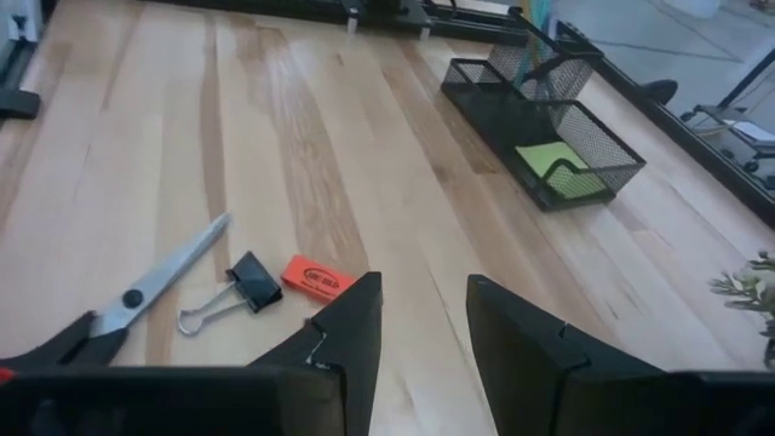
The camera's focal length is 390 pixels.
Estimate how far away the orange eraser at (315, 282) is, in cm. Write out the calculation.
Actual span ≈ 2.0 cm
Edge pixels: (311, 294), (323, 265)
Span in the image = sqrt((323 - 311)^2 + (294 - 265)^2) = 31 px
Distance from the camera = focal length * actual span / span in the image = 390 * 2.0 / 31 = 25.2 cm
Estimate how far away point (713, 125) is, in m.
2.774
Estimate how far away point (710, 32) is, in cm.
394.5
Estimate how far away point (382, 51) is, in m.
0.493
